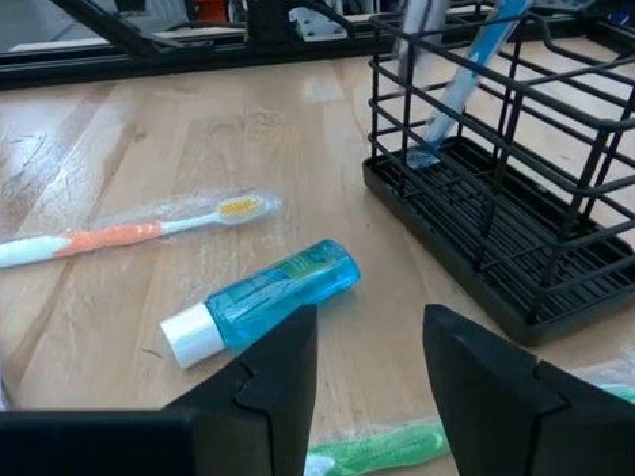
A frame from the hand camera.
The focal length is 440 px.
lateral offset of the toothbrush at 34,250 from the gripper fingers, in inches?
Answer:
6.9 inches to the left, more or less.
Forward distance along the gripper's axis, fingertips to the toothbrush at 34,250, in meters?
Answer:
The toothbrush at 34,250 is 0.129 meters ahead.
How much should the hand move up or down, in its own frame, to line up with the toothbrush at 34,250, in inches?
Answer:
The gripper should go 1.2 inches down.
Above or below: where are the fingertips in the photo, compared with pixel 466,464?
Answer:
In the photo, the fingertips are above pixel 466,464.
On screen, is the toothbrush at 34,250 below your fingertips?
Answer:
No.
